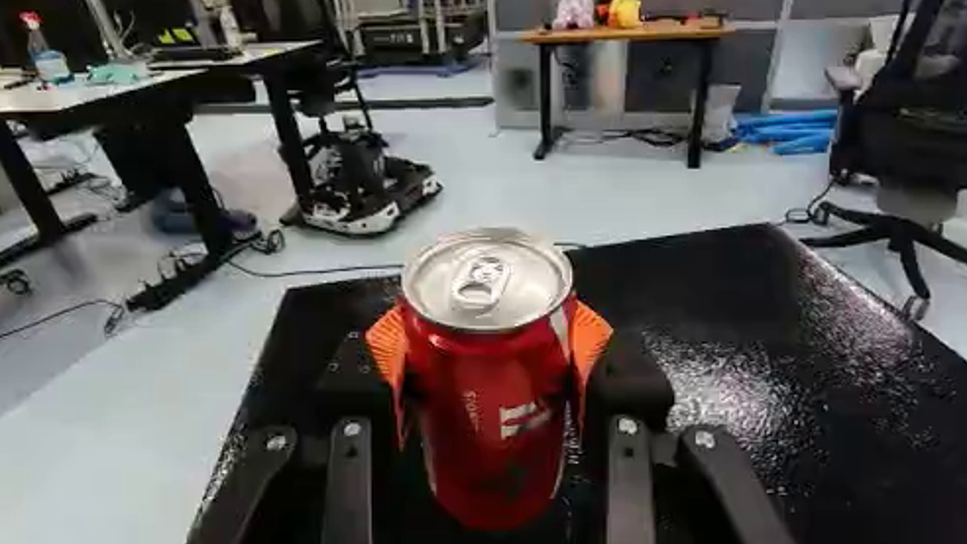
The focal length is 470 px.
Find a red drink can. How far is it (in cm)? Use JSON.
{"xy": [488, 293], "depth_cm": 14.7}
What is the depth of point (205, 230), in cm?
193.2
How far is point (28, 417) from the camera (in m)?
1.351
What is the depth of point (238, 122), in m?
4.158
